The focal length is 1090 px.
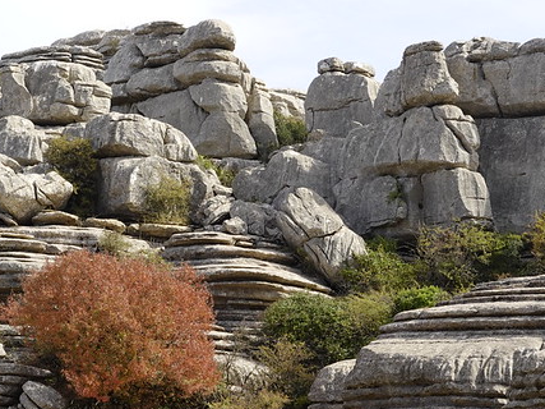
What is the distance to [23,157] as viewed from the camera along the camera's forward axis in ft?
138

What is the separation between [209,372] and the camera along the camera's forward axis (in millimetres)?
26000

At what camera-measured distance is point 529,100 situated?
39.7 metres

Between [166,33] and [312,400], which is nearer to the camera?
[312,400]

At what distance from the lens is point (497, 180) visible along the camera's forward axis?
39.3 metres

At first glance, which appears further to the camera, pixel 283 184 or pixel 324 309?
pixel 283 184

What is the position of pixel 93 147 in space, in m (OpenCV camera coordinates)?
(-6.80, -2.16, 41.26)

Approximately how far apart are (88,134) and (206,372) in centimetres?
1824

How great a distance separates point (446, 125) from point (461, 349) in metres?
15.8

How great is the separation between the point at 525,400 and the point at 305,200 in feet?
53.2

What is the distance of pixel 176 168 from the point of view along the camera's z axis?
40.8 metres

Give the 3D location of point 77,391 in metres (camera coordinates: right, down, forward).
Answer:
(-4.51, 4.32, 24.90)

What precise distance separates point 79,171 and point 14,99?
9096mm

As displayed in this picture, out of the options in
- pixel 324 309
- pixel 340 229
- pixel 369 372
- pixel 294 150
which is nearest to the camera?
pixel 369 372

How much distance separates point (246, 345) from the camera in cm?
2978

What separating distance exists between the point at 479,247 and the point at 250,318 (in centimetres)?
793

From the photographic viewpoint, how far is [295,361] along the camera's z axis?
28.5m

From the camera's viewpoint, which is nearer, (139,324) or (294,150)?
(139,324)

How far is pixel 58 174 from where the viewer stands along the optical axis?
1541 inches

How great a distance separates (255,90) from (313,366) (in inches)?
953

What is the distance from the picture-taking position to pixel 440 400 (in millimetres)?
22777

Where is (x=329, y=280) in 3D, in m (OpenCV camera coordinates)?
(1.87, 2.47, 35.35)

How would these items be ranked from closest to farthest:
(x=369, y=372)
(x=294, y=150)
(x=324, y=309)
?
1. (x=369, y=372)
2. (x=324, y=309)
3. (x=294, y=150)
